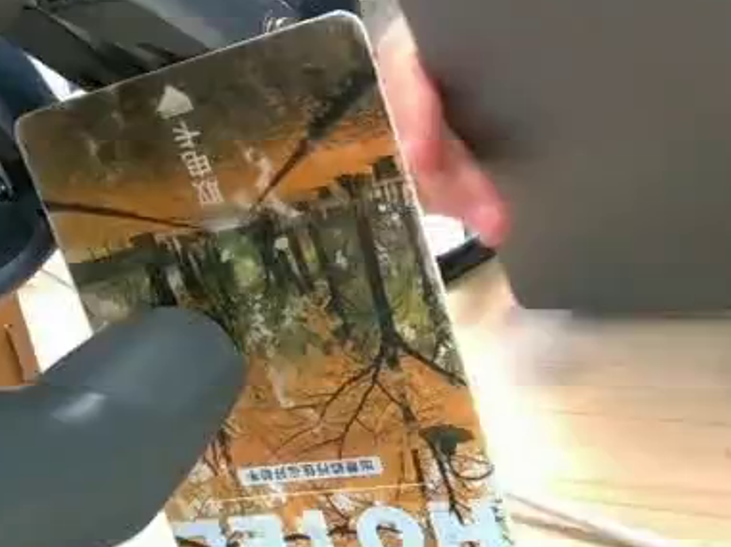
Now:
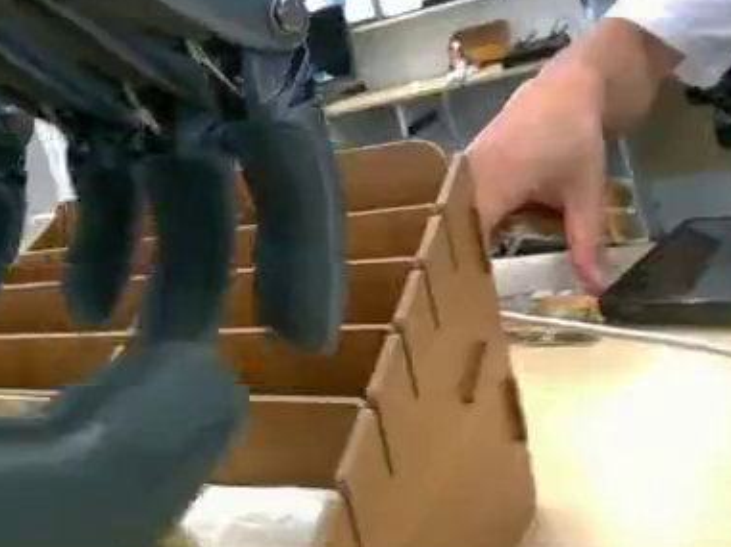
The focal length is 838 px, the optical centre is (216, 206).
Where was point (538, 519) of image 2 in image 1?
hidden
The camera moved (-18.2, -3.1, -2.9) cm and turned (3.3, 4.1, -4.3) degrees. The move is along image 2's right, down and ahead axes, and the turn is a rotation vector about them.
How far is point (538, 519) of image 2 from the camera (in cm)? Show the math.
Match in image 1: hidden, so can't triangulate
Depth: about 31.8 cm
